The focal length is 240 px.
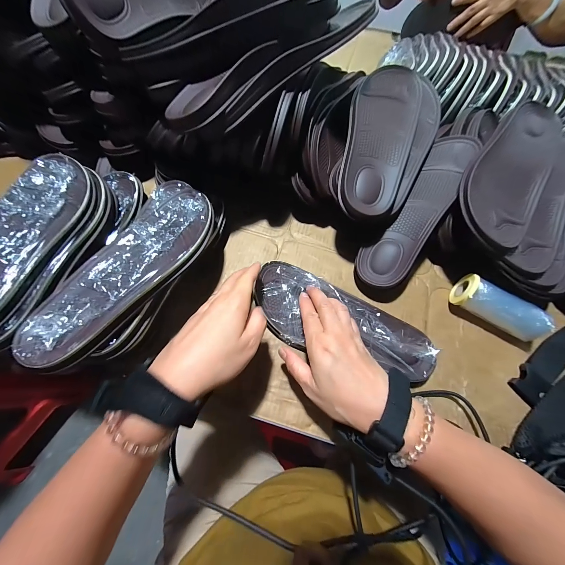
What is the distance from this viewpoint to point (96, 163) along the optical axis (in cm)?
40.6

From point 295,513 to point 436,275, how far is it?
384mm

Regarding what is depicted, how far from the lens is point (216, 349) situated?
20.1 cm

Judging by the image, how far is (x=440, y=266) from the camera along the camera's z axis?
0.383 meters

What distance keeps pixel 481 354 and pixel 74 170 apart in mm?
620

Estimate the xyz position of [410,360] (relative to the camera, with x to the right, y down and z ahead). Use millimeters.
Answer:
(165, 100, 311)

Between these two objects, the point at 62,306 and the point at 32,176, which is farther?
the point at 32,176

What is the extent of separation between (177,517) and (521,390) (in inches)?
20.46

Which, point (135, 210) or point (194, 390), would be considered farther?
point (135, 210)

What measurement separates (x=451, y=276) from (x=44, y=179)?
1.964 feet

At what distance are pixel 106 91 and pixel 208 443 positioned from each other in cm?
55.0

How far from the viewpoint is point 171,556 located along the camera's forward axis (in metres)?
0.337

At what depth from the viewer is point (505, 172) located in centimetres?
32.2

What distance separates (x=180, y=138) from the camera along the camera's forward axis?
0.343 meters

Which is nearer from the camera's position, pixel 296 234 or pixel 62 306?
pixel 62 306

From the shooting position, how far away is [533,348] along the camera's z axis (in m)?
0.344

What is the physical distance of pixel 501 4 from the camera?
56.8cm

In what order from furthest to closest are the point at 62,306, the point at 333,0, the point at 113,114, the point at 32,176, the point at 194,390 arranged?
the point at 113,114 > the point at 32,176 > the point at 333,0 > the point at 62,306 > the point at 194,390

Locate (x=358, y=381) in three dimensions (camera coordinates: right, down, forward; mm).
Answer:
(73, 94, 231)

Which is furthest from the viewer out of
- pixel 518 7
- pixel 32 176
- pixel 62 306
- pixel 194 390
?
pixel 518 7

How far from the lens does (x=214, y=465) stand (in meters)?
0.380

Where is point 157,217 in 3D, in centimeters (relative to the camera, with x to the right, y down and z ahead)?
(-16.7, -8.6, 32.3)

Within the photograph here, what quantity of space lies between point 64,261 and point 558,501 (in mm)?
549
